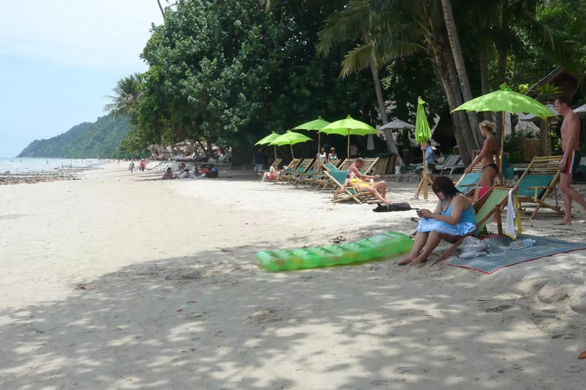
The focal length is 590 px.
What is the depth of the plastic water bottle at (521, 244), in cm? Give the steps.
Opposite edges: (509, 246), (535, 242)
Physical size ~ 25.2 cm
Size in the image = sqrt((535 - 509)**2 + (246 - 242)**2) = 26 px
Depth = focal length * physical size / size in the image = 590 * 25.2 / 26 = 571.8 cm
